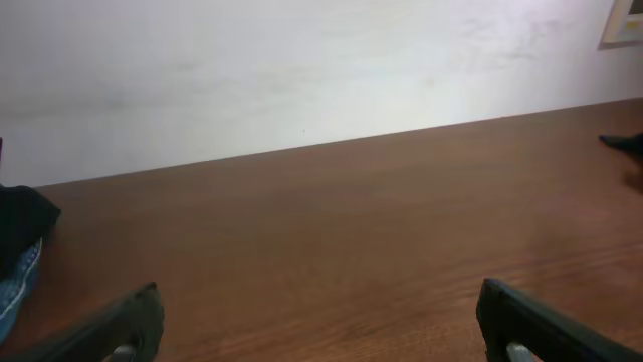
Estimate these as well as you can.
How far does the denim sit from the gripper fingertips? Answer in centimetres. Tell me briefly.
Approximately 36.6 cm.
